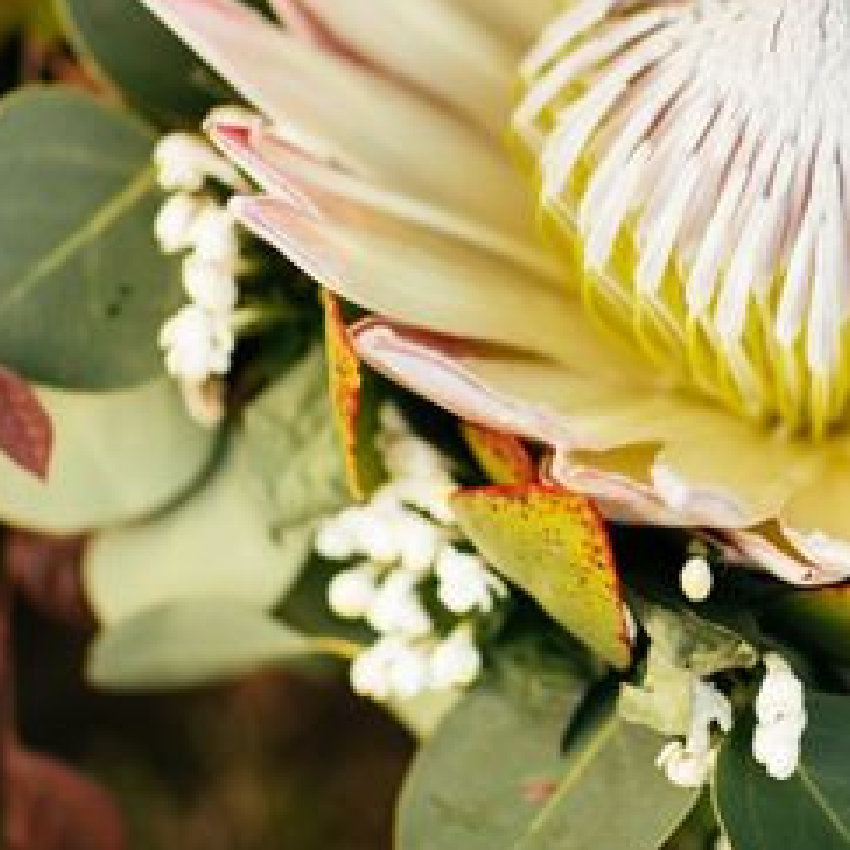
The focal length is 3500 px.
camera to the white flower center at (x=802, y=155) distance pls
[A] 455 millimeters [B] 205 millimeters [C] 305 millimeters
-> A
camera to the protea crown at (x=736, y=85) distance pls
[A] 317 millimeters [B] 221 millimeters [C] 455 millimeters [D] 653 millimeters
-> C
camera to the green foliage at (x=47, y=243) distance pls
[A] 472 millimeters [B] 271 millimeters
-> A
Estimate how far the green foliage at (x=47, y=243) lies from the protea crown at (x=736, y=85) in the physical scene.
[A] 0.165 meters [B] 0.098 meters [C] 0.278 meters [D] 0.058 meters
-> B
